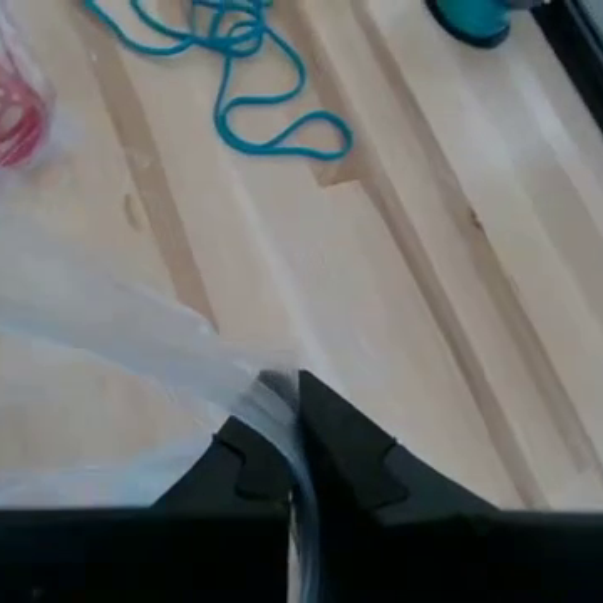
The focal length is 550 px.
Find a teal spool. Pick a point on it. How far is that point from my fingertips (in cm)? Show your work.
Where the fingertips would meet: at (297, 392), depth ~ 10.9 cm
Teal spool: at (474, 25), depth ~ 33.7 cm
Forward = object depth - fingertip depth = 33.7 - 10.9 = 22.8 cm
Right of the fingertips ~ 13.3 cm
Down from the fingertips ~ -18.9 cm
Straight-line distance = sqrt(forward**2 + right**2 + down**2) = sqrt(22.8**2 + 13.3**2 + (-18.9)**2) = 32.5 cm
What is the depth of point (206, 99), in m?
0.263
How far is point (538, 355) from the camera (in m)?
0.280
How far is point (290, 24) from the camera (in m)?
0.297
